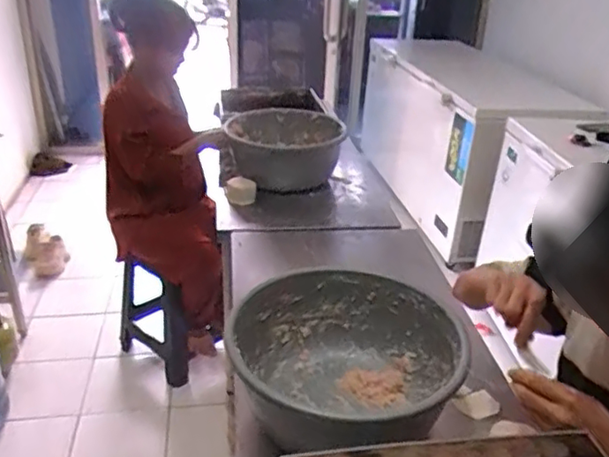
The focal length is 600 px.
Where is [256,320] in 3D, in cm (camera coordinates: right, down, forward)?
(-8.5, 16.3, 106.8)

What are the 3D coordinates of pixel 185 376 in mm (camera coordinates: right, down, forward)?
(-454, 565, 2304)

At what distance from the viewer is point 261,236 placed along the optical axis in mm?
1601

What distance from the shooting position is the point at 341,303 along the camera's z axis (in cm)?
114.0

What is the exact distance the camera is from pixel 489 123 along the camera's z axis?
268.0 centimetres

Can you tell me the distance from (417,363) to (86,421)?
1.420 metres

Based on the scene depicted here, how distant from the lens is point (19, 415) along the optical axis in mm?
2086

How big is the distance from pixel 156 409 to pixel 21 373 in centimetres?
56.0

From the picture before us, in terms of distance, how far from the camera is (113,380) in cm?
224.6

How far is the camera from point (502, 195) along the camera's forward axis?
105.51 inches

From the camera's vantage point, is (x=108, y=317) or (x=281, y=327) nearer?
(x=281, y=327)

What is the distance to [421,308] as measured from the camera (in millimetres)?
1099

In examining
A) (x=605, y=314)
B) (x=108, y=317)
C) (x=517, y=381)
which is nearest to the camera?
(x=517, y=381)

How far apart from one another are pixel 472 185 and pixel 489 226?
21.1cm

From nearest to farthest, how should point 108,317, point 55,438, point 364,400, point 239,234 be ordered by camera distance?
1. point 364,400
2. point 239,234
3. point 55,438
4. point 108,317

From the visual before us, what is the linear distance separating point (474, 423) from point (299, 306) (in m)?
0.366

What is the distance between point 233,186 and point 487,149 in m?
1.398

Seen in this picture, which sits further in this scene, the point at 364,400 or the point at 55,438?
the point at 55,438

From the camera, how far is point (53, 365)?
2328mm

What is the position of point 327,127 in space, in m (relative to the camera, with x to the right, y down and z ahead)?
(0.075, -0.335, 1.997)

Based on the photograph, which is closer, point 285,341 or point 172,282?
point 285,341

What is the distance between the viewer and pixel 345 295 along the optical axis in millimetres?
1135

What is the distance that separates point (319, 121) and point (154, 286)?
907mm
